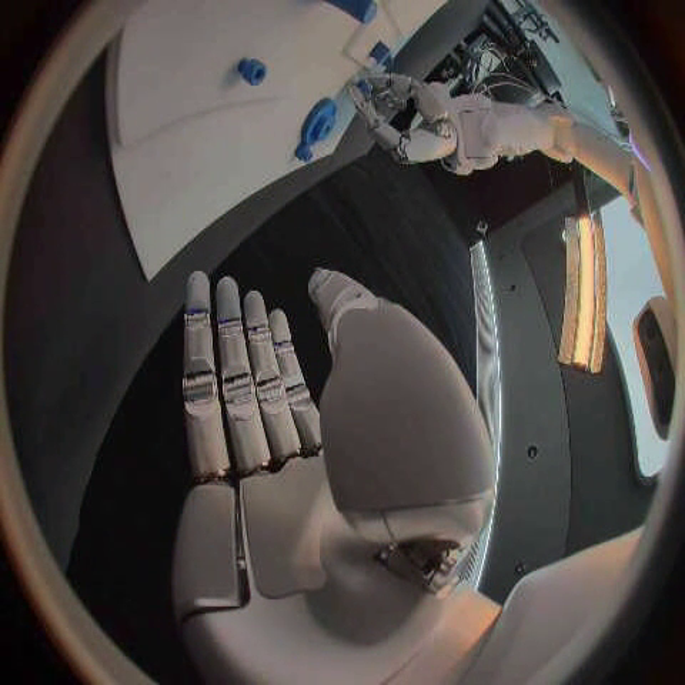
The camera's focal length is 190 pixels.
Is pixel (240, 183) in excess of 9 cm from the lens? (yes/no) Yes
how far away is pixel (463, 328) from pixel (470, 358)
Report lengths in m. ~0.262 m
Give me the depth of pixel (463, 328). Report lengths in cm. ~165.3 cm
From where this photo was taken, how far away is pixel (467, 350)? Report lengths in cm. ~165.2 cm
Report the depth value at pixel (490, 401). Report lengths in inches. ~59.2 in
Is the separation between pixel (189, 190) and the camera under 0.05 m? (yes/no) No
